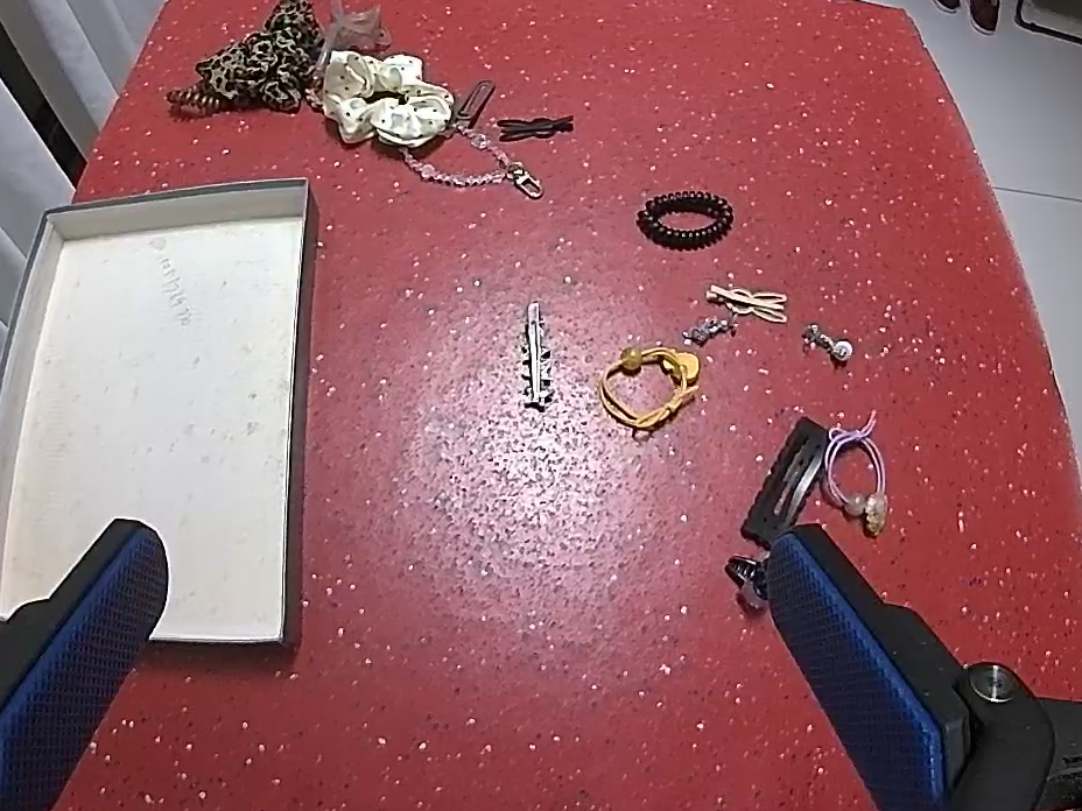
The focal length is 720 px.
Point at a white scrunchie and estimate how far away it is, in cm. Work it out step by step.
Location: (373, 99)
Endpoints: (320, 95), (453, 105)
Size in pixels = √((453 − 320)² + (105 − 95)²) = 133 px
Real size ≈ 9.7 cm
Distance = focal length × real size ÷ size in pixels = 720 × 9.7 ÷ 133 = 52.5 cm
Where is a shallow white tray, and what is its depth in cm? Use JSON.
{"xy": [153, 367], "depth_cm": 42.9}
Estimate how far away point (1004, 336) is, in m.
0.414
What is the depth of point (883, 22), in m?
0.580
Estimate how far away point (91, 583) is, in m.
0.086
